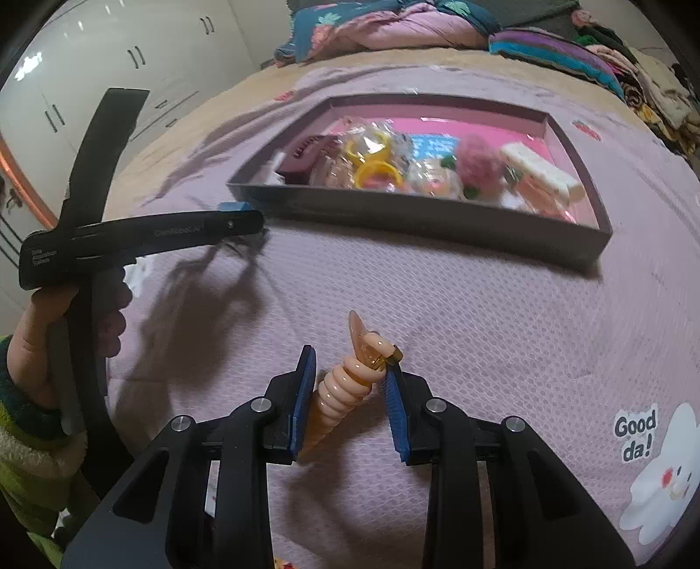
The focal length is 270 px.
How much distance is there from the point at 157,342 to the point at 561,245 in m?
0.31

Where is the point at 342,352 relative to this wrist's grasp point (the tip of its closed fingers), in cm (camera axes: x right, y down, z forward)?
(-0.4, -0.1, 1.8)

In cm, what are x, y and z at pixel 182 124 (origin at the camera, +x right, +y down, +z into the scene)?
(-69.7, -68.9, 81.9)

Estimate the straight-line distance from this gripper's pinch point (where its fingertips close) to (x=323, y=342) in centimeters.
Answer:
2.8

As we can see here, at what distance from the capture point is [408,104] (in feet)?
0.94

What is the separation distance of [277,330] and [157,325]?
0.414ft

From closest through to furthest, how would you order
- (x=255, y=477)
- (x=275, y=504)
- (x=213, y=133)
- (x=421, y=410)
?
1. (x=255, y=477)
2. (x=421, y=410)
3. (x=275, y=504)
4. (x=213, y=133)

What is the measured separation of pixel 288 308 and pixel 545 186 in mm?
200

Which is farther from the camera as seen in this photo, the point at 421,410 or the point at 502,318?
the point at 502,318

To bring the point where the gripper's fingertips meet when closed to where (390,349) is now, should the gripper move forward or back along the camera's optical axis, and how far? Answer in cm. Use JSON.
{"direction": "back", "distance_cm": 2.9}

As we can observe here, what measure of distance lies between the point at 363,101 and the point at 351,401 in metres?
0.37

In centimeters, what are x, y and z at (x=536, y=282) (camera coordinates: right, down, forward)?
(11.9, -0.4, 13.9)

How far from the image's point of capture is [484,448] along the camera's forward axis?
0.06m

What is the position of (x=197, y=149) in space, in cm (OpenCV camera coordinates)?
(-26.0, -24.0, 36.9)

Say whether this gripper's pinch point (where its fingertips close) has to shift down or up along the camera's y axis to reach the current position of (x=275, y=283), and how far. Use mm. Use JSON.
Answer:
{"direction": "up", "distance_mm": 39}

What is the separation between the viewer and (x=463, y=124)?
0.27m

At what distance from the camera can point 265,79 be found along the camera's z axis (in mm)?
921

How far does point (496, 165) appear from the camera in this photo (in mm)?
145

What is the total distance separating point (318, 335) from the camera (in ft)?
0.51

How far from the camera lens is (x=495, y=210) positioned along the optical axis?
5.27 inches

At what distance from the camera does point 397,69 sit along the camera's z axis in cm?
45.8

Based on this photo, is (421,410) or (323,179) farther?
(323,179)

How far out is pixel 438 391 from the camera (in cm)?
12.4

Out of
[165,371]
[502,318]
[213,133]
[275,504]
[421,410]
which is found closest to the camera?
[421,410]

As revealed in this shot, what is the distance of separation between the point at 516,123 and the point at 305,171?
27.2cm

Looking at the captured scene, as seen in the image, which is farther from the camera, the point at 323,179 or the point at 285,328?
the point at 323,179

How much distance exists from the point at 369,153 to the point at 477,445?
0.21 meters
